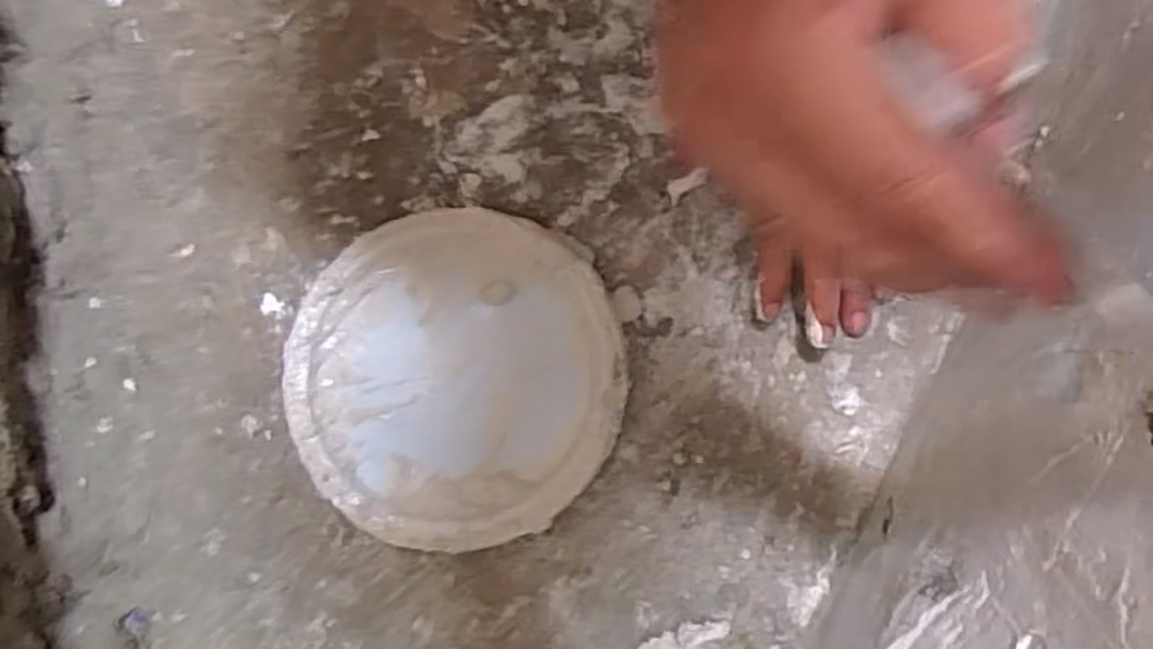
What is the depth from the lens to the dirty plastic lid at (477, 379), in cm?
47.0
